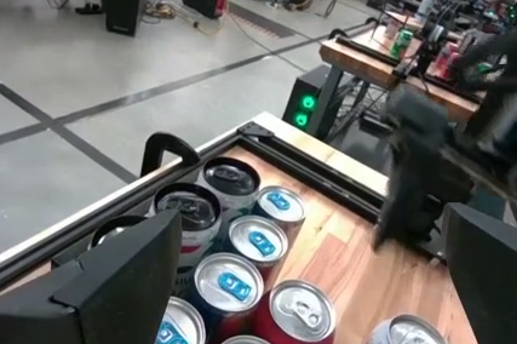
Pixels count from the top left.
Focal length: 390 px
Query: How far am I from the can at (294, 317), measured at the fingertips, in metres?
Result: Something like 0.212 metres.
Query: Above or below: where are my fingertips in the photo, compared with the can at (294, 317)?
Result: The fingertips appear above the can at (294, 317) in the photo.
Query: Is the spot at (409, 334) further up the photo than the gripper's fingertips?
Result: No.
